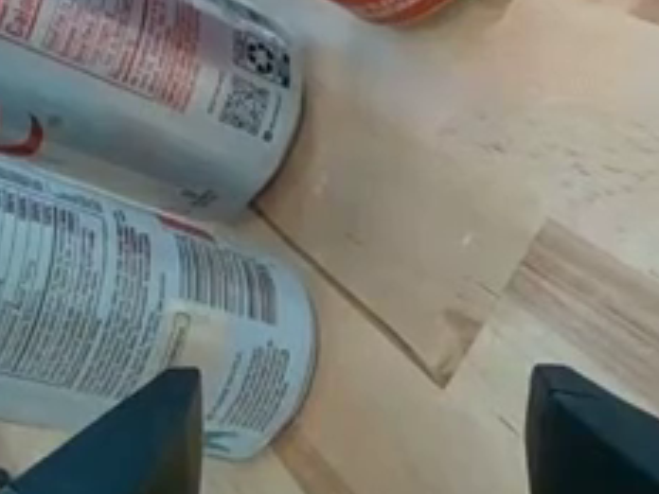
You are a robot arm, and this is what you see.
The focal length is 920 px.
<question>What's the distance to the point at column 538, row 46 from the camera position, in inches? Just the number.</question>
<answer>8.5</answer>
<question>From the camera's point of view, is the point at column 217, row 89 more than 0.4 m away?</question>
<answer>no</answer>
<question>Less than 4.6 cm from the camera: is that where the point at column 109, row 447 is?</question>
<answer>no</answer>
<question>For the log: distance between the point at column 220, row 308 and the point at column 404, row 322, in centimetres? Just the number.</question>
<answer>4.4</answer>
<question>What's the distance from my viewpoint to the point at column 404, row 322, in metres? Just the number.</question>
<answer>0.223</answer>
